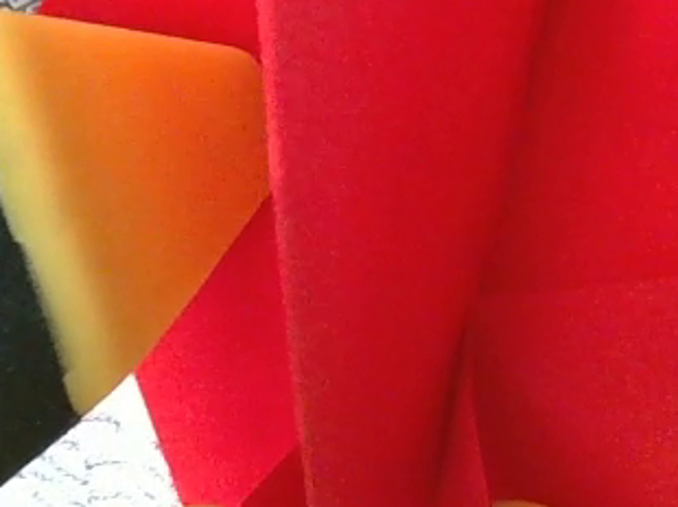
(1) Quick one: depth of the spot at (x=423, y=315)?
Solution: 86 mm
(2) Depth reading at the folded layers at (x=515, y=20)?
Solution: 84 mm
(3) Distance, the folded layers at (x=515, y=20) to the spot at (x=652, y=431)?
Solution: 46 mm
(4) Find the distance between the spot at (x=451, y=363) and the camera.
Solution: 96 mm
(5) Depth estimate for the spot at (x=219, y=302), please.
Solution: 110 mm
